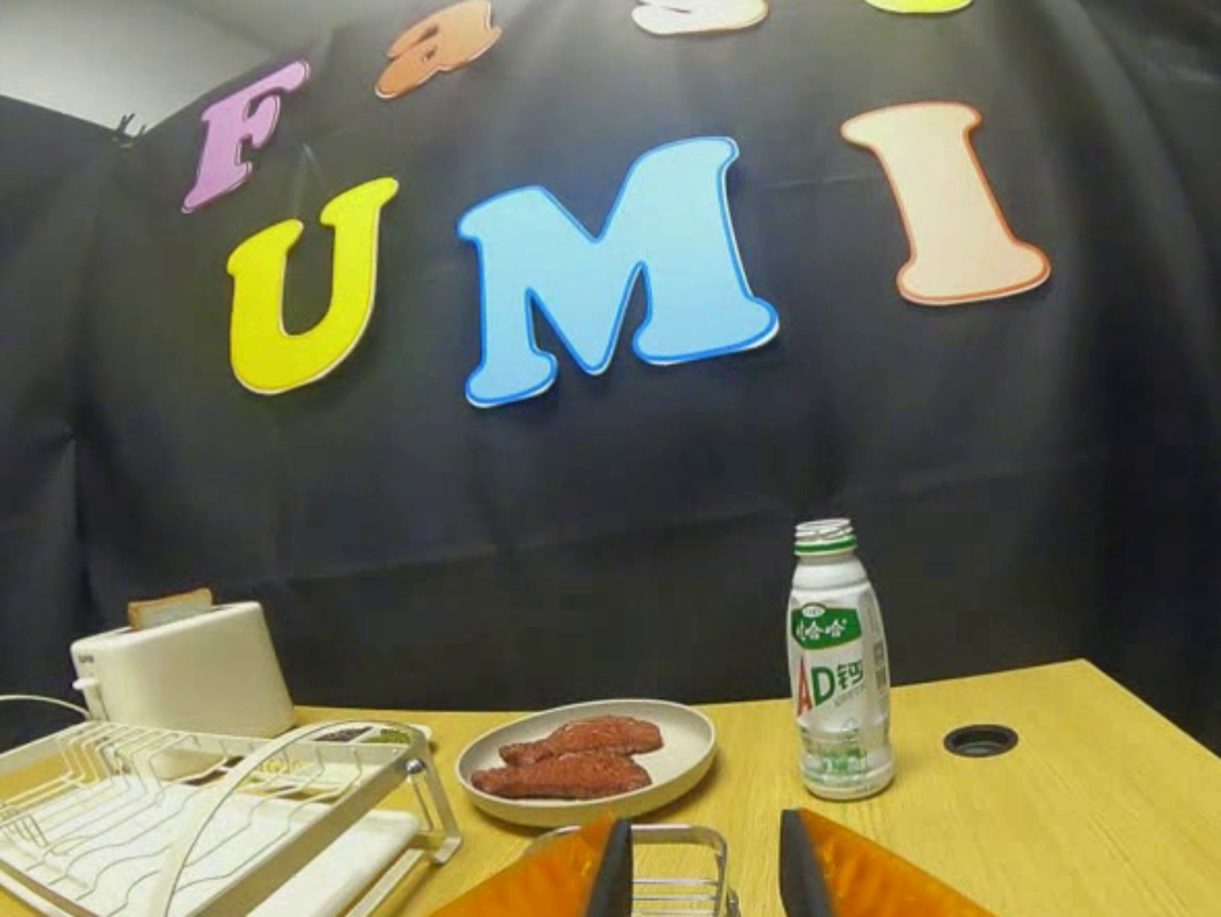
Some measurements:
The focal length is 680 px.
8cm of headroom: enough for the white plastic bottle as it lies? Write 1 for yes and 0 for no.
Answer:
0
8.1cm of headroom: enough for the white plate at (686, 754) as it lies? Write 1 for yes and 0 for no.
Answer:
1
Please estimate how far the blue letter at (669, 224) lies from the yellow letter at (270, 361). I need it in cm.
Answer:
Approx. 55.6cm.
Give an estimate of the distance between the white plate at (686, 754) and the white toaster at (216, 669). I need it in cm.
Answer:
Approx. 46.8cm.
